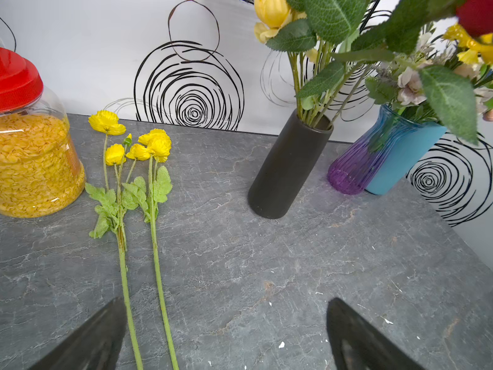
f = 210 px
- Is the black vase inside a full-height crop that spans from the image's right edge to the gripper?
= yes
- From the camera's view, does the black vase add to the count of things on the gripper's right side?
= yes
